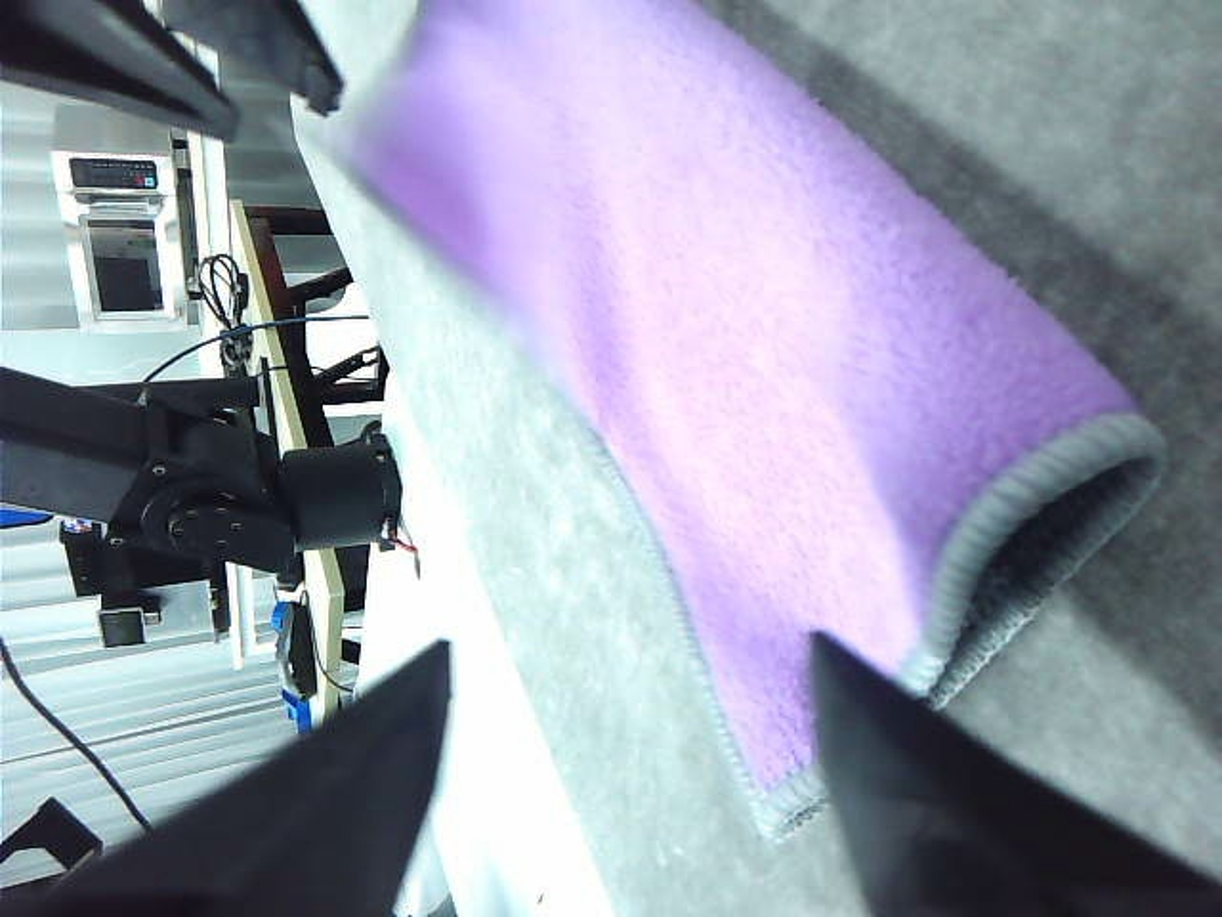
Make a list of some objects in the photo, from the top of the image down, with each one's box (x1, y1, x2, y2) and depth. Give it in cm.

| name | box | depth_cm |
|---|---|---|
| purple towel | [346, 0, 1161, 829] | 15.0 |
| white microwave | [52, 151, 187, 331] | 222.3 |

